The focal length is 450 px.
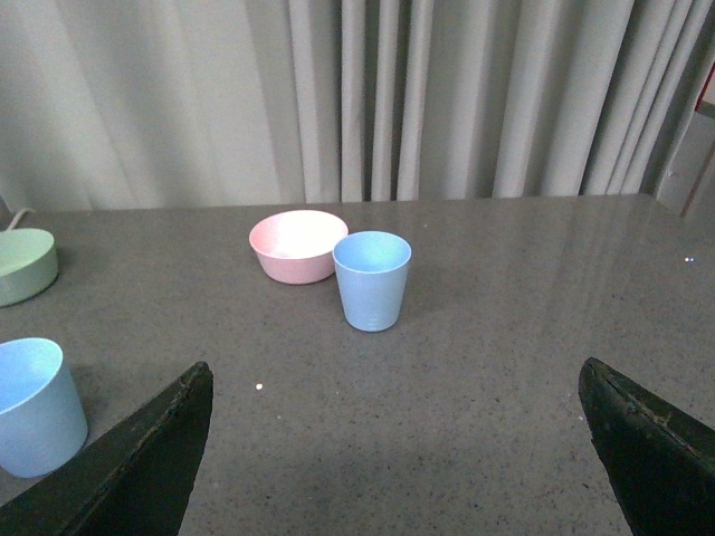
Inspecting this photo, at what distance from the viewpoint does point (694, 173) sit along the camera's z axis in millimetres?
669

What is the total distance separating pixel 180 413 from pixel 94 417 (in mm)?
360

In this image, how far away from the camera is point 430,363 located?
41.8cm

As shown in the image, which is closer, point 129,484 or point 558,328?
point 129,484

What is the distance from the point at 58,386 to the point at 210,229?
0.36 meters

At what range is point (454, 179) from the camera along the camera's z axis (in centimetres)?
72.0

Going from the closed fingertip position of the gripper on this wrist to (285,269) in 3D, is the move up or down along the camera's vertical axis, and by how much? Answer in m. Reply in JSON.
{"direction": "up", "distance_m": 0.027}

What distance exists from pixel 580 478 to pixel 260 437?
0.24m

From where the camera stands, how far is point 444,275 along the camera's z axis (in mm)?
540

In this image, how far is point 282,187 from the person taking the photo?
27.80 inches

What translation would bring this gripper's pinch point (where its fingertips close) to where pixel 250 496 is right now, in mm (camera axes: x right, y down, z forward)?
(-84, 136, 213)

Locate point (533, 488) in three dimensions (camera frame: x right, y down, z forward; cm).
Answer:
(12.6, 15.4, 31.6)

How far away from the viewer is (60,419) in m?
0.32

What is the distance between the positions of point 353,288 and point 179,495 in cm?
34.1

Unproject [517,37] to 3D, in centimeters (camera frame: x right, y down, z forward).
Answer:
(22.0, -32.5, 60.7)

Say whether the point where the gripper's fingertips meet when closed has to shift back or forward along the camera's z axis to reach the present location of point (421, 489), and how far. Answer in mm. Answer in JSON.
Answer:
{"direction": "forward", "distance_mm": 216}

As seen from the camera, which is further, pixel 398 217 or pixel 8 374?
pixel 398 217

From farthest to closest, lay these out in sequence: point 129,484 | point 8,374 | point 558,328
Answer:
point 558,328
point 8,374
point 129,484

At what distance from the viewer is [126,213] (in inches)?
27.28

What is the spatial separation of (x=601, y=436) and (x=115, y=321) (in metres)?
0.49

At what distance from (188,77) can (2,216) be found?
1.283 feet

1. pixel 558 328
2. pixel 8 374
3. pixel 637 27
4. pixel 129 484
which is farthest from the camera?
pixel 637 27

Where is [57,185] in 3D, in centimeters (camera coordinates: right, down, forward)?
(-48.0, -14.0, 70.4)

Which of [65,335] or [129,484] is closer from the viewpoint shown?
[129,484]

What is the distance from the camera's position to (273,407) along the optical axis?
0.38 m

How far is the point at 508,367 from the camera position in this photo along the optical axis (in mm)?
413

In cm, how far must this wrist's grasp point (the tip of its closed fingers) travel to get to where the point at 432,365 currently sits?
32.8
